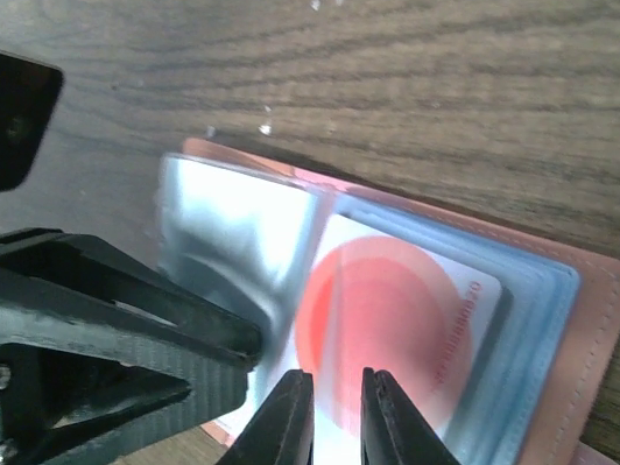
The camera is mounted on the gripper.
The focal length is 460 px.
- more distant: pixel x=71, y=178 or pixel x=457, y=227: pixel x=71, y=178
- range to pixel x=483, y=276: 0.109 metres
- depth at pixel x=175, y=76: 0.215 metres
